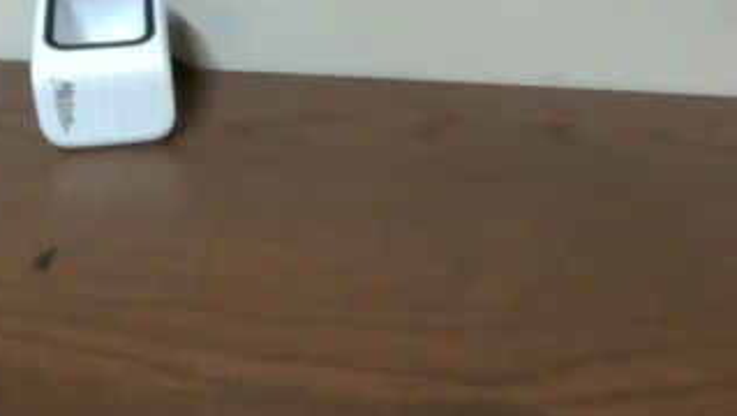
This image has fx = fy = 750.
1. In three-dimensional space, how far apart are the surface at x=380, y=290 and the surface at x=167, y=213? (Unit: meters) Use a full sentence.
The 3D distance between the surface at x=380, y=290 and the surface at x=167, y=213 comes to 0.137 meters.
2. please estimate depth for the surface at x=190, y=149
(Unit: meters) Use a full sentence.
The camera's distance to the surface at x=190, y=149 comes out to 0.494 meters.
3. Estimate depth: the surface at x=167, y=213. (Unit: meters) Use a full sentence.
The camera sees the surface at x=167, y=213 at a depth of 0.431 meters.
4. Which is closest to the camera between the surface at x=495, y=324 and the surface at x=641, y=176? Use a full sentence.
Of the two, the surface at x=495, y=324 and the surface at x=641, y=176, the one nearest the camera is the surface at x=495, y=324.
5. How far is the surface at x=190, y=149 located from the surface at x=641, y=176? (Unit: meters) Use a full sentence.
As the crow flies, the surface at x=190, y=149 to the surface at x=641, y=176 is 0.293 meters.
